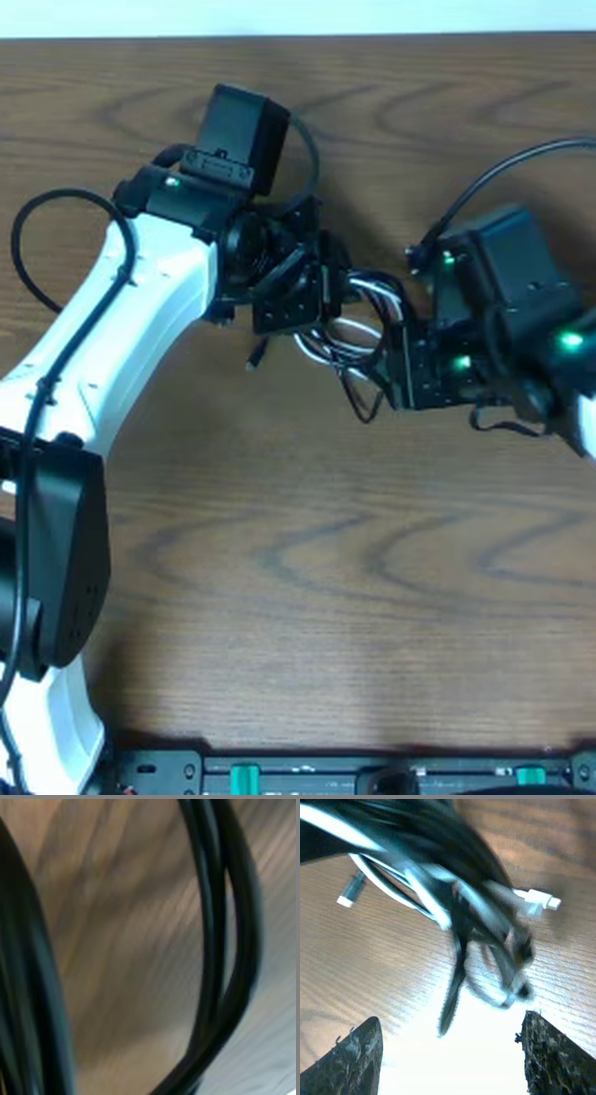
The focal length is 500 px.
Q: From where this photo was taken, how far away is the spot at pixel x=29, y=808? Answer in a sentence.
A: The depth is 0.169m.
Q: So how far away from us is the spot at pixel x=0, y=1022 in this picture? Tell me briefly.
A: Around 0.065m.
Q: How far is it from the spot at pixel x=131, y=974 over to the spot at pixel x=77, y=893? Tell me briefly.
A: Looks like 0.085m.
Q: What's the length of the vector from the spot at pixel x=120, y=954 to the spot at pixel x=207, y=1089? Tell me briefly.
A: 0.336m or so.
